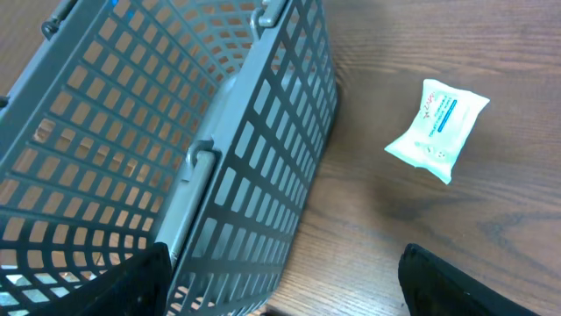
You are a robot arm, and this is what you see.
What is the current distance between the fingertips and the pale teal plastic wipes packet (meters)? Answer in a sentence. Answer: I estimate 0.331 metres.
